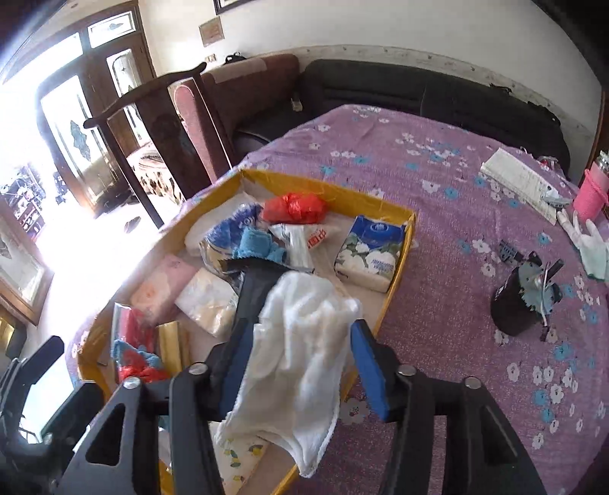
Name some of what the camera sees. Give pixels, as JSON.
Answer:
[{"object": "shared yellow tray", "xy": [400, 274]}]

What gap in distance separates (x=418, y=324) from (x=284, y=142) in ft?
1.296

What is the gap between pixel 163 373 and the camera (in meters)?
0.145

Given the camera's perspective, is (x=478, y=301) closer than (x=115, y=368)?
No

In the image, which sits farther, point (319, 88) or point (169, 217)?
point (169, 217)

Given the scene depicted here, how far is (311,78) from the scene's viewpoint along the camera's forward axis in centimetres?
121.7

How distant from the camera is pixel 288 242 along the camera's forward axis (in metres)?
0.203

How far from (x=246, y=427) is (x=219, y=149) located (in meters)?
1.369

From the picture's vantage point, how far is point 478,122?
0.856 m

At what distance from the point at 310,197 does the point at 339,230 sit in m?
0.047

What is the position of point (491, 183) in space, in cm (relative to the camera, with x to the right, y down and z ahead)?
(33.8, -14.0, 29.3)

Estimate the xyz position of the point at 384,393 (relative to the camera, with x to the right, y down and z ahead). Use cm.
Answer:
(2.8, 4.4, 6.6)

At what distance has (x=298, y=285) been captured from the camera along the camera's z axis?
143 millimetres

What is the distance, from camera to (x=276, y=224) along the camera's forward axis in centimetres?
23.2

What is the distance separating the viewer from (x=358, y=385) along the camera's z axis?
160 mm

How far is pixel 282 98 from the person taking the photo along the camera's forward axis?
133.4 cm

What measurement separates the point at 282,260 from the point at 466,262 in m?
0.200

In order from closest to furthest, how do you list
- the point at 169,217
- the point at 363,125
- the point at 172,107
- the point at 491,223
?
1. the point at 491,223
2. the point at 363,125
3. the point at 172,107
4. the point at 169,217
